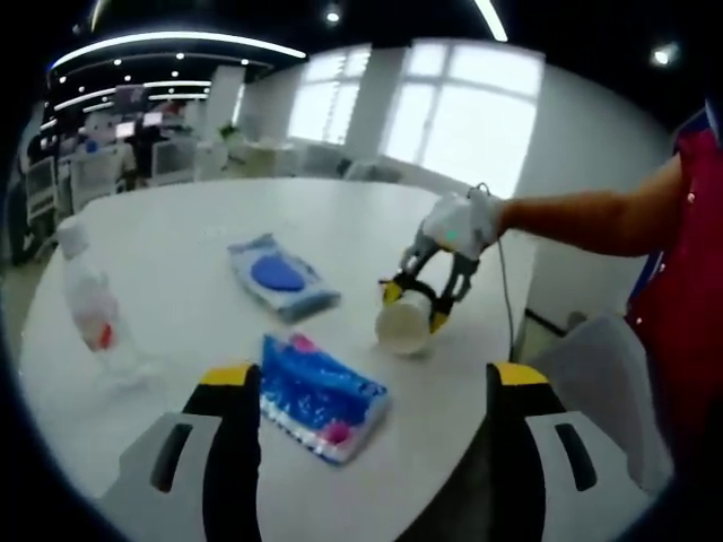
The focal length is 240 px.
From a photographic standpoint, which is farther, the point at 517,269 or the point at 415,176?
the point at 415,176

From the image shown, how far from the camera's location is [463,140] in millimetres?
2153

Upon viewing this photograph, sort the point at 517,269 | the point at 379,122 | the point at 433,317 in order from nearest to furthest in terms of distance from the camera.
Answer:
the point at 433,317
the point at 517,269
the point at 379,122

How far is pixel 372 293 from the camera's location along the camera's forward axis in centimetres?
41.9

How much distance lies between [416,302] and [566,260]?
87.36 inches

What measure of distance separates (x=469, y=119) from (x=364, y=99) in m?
1.546

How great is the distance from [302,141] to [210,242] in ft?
13.385

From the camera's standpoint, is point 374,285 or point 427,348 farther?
point 374,285

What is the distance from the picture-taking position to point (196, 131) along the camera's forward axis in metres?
3.639

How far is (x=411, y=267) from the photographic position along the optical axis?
0.327 meters

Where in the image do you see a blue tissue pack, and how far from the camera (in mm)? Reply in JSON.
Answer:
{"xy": [323, 393], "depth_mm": 194}

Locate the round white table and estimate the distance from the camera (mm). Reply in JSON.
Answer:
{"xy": [192, 233], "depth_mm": 429}

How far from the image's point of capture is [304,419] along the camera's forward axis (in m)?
0.184

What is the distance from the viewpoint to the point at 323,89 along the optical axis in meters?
3.182

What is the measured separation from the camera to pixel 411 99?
2373 millimetres

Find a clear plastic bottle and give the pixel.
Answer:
(96, 311)

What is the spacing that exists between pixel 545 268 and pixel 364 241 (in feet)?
6.706

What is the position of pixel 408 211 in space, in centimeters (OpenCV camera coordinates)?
(16.9, -24.6, 106.1)

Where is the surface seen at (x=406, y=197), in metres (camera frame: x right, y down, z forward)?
(0.211, -0.417, 1.401)

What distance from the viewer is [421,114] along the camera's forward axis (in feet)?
7.723
